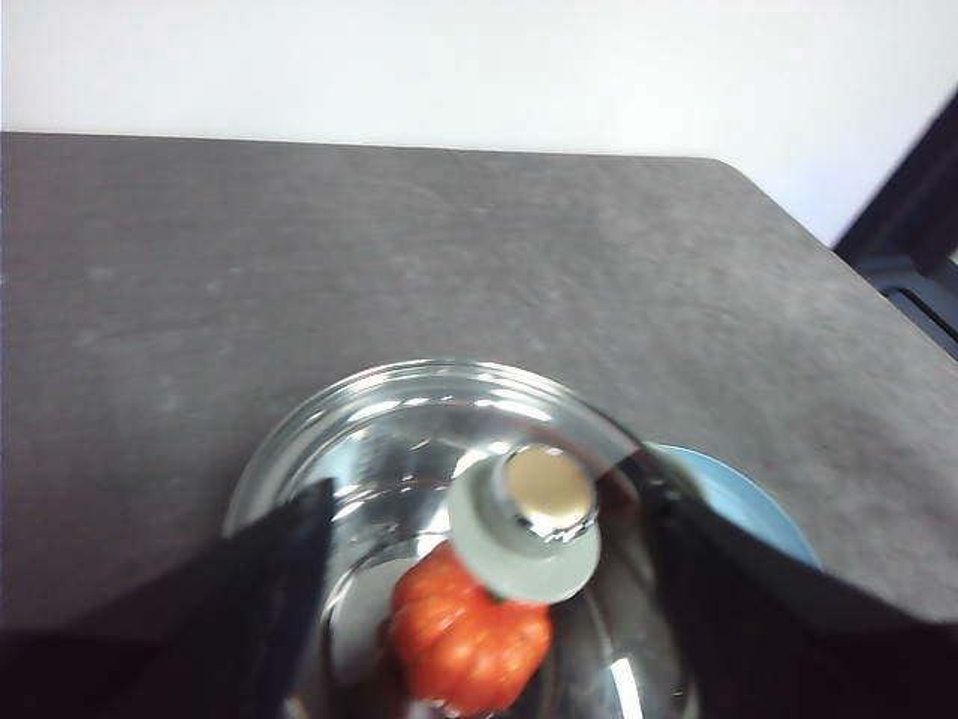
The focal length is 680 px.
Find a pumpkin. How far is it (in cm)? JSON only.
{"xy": [466, 643], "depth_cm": 31.0}
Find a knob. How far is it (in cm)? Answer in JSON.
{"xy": [527, 525], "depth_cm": 25.8}
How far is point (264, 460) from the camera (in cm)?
30.7
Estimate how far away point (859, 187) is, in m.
1.35
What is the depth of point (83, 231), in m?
0.56
